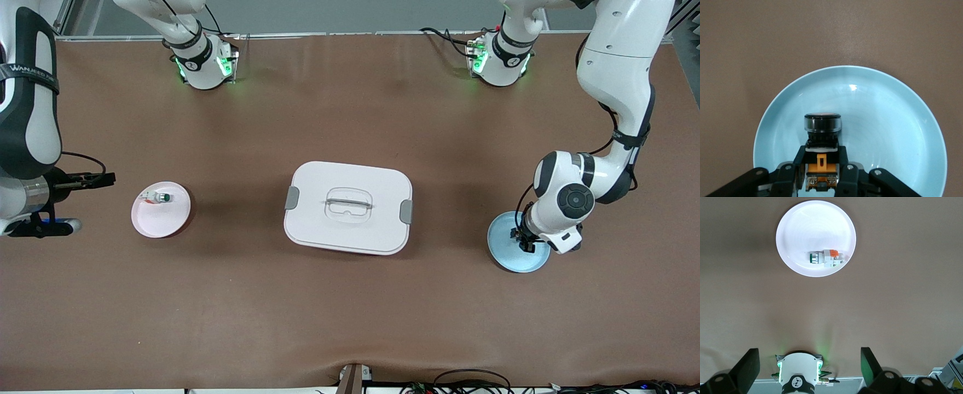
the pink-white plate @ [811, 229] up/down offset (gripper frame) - Up by 164 mm.
